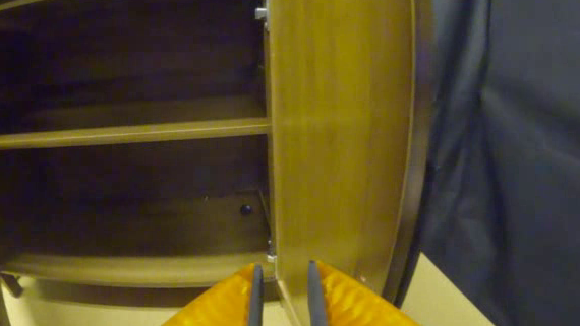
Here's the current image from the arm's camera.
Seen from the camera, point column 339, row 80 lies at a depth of 196mm.
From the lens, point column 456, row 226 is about 1139mm away.
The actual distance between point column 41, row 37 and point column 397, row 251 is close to 760mm.
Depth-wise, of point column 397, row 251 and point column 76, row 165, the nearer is point column 397, row 251.
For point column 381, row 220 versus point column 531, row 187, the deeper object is point column 531, row 187.
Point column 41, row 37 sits 496mm from the camera.
